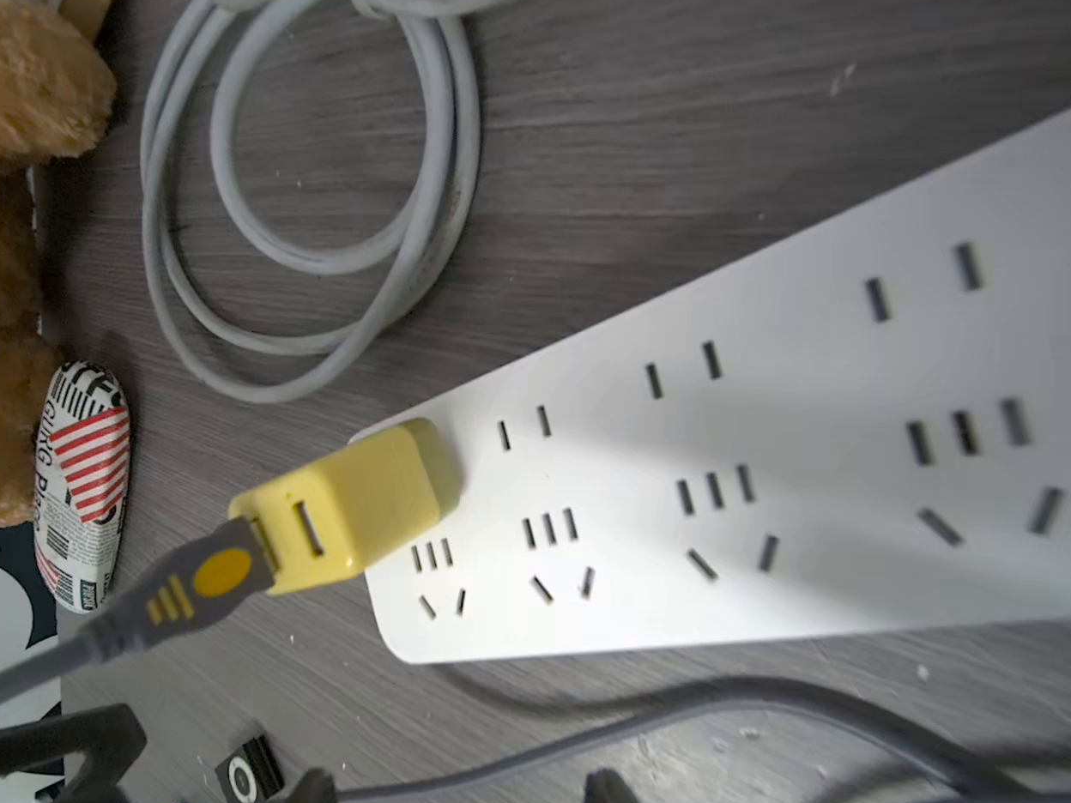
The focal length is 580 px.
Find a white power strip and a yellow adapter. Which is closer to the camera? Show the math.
White power strip: pixel (915, 425), depth ≈ 10.2 cm
Yellow adapter: pixel (337, 514), depth ≈ 12.8 cm
Depths: 10.2 < 12.8
Answer: white power strip
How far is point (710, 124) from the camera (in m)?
0.140
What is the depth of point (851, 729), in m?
0.135
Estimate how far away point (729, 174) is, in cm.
13.9
